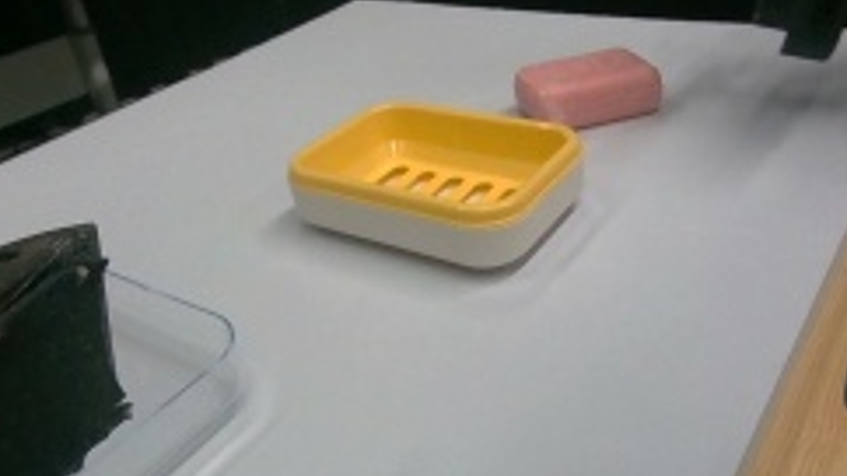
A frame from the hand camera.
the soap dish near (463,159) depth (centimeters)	40.8
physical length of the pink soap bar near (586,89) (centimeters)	8.4
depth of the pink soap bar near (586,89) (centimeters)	44.2
